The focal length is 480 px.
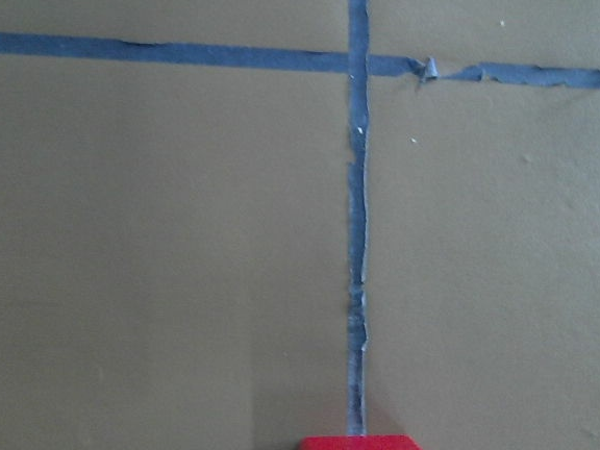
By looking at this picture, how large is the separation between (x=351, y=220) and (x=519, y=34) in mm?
124

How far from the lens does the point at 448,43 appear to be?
9.19 inches

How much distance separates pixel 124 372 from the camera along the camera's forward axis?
20.9cm

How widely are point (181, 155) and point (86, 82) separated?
55 mm

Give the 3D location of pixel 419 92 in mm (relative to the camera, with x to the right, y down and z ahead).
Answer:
(57, -63, 230)

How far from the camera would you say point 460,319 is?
0.22 m

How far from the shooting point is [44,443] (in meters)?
0.20

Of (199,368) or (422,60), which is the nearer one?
(199,368)

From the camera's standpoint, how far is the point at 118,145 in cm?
22.0

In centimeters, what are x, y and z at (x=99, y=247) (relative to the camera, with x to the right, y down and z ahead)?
(-8.8, 1.0, 21.5)

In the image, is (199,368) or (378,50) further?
(378,50)

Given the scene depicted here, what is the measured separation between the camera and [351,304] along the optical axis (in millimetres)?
217

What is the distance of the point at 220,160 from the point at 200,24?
0.07 metres

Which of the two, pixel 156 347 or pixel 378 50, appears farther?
pixel 378 50

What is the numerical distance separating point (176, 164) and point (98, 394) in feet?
0.34

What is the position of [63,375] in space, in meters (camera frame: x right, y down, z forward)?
(-0.101, 0.064, 0.207)

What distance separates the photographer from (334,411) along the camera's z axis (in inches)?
8.34

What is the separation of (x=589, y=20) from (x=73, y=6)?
249 mm

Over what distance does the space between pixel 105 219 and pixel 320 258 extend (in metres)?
0.10

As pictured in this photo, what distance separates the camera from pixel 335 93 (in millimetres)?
228

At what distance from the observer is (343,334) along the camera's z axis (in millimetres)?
216
